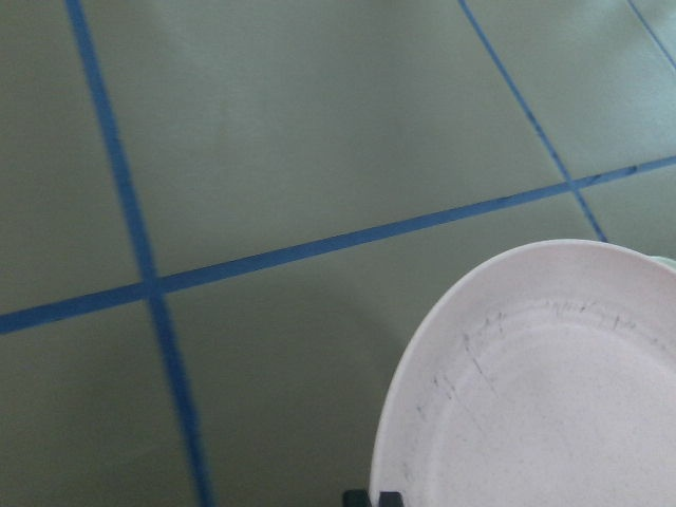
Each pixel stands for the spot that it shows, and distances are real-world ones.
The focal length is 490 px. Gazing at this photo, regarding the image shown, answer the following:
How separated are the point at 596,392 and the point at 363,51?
337 millimetres

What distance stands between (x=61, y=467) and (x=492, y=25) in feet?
1.845

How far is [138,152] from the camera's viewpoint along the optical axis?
0.307 m

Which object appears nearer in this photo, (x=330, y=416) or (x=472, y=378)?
(x=472, y=378)

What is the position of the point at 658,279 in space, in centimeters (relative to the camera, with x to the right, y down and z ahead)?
(14.9, 1.1, 22.8)

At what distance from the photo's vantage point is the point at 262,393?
0.278m

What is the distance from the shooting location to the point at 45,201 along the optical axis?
0.892ft

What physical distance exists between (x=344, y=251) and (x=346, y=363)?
7.8cm

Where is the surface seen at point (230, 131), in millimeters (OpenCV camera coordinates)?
(-75, -87, 343)

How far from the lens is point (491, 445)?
204mm

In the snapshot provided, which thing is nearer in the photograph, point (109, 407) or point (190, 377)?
point (109, 407)

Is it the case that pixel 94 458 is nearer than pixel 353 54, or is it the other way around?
pixel 94 458

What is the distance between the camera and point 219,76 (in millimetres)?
358

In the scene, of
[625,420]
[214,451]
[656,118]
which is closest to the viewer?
[625,420]

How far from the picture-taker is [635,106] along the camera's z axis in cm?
60.7

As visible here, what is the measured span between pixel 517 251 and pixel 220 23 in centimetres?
30.0

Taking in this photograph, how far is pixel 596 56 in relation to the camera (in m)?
0.619

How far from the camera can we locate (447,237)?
1.265 feet

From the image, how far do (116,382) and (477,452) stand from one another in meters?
0.177

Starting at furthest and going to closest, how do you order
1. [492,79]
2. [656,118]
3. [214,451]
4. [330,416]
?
[656,118], [492,79], [330,416], [214,451]

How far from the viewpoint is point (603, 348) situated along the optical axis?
234 millimetres

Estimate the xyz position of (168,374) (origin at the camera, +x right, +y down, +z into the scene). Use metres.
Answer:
(-0.090, 0.063, 0.261)

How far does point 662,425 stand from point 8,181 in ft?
1.168
